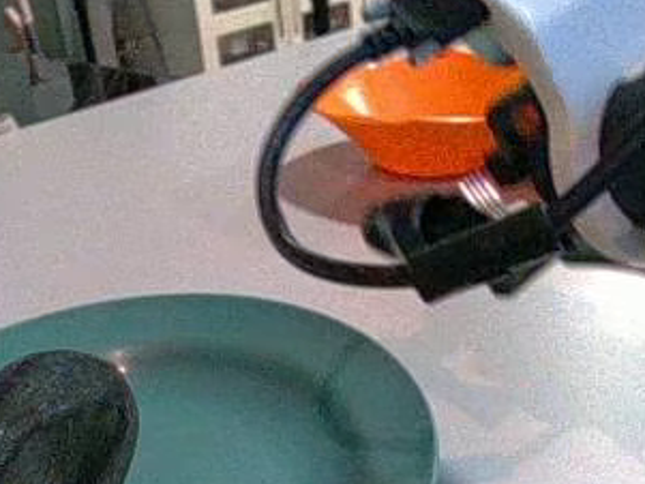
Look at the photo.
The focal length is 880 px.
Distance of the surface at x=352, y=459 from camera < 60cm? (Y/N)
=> Y
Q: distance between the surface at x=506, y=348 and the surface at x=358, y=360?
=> 9.1cm
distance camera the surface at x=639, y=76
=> 20.9cm
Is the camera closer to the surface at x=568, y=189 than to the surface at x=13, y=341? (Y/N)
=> Y
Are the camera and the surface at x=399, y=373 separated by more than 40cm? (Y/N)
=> N
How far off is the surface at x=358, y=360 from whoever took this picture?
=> 33.4cm
